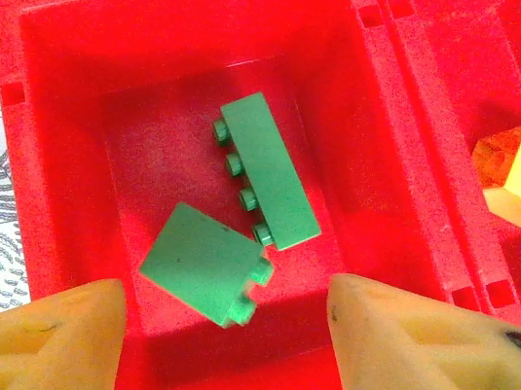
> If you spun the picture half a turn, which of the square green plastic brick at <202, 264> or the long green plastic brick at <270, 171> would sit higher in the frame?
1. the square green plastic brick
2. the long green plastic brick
1.
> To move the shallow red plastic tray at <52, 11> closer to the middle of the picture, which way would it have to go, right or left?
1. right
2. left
1.
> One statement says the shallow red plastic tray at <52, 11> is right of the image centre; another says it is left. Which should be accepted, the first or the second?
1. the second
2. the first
1.
